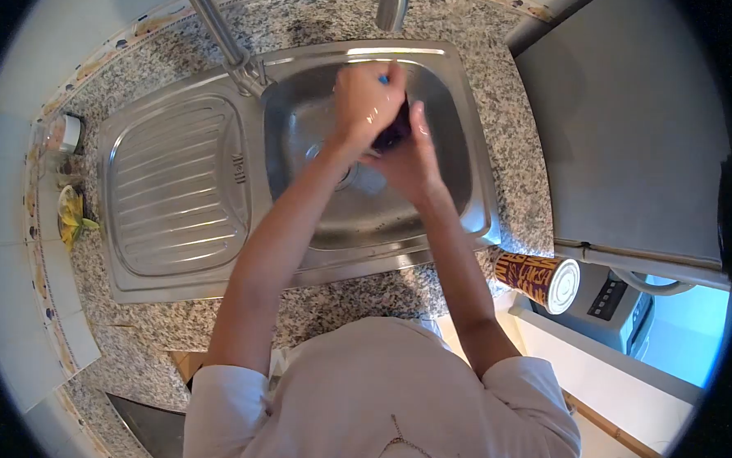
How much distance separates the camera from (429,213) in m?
0.318

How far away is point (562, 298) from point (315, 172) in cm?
40.6

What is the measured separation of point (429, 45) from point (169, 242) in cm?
65.8

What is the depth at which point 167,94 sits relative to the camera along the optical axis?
0.336 meters

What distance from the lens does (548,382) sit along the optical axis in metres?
0.193

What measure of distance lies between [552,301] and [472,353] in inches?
5.82

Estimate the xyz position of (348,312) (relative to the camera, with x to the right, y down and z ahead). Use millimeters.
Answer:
(-30, 146, 420)

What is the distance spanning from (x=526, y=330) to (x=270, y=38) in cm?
182.2

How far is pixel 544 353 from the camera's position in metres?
1.121

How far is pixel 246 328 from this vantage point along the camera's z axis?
0.215 metres

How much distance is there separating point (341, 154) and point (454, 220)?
0.165 metres

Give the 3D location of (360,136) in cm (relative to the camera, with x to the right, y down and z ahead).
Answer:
(-0.6, -10.0, 25.9)

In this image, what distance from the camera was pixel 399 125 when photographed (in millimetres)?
294

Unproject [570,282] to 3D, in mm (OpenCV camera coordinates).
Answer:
(329, 89, 298)

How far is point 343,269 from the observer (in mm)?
419

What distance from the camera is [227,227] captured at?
15.76 inches

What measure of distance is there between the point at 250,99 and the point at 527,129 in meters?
0.586

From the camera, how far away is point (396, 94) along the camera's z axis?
0.800 ft
